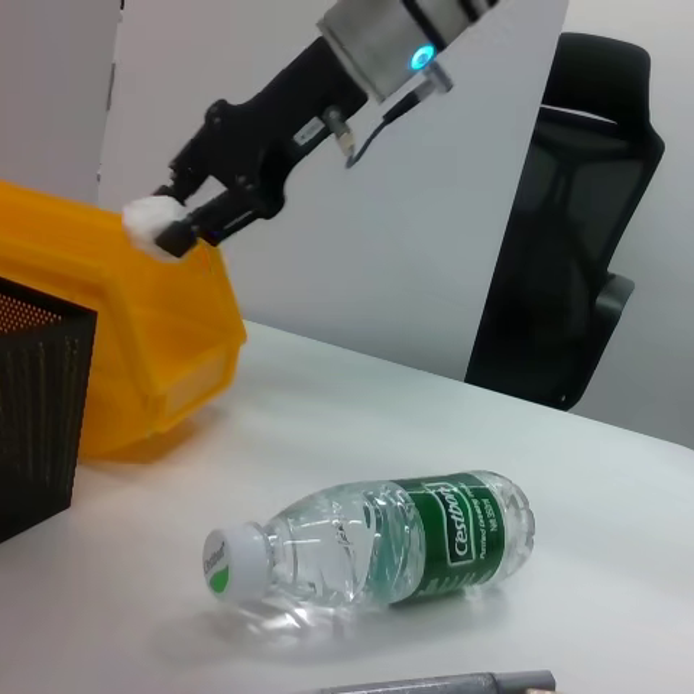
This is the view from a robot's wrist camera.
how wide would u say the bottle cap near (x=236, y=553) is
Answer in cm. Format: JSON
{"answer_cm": 3.0}
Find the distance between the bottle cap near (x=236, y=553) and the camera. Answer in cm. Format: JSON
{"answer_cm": 38.0}
